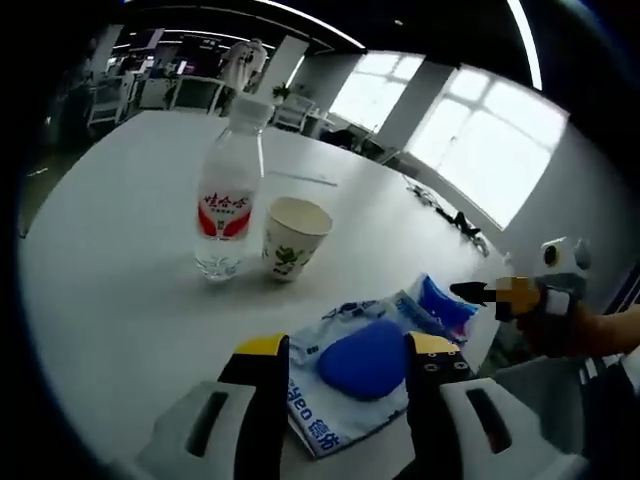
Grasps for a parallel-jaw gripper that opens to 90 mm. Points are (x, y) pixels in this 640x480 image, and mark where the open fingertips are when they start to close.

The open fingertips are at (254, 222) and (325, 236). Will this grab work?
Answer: No

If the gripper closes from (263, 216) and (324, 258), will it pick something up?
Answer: Yes

